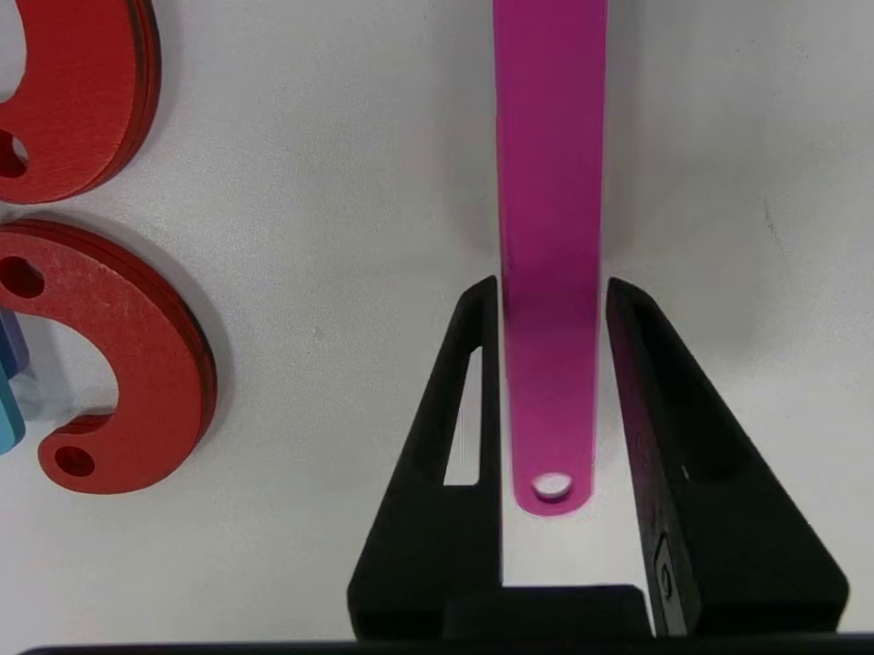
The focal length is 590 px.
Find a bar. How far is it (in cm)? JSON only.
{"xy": [550, 182], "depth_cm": 10.5}
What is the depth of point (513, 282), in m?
0.112
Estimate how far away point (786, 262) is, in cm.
13.0
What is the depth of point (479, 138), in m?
0.121
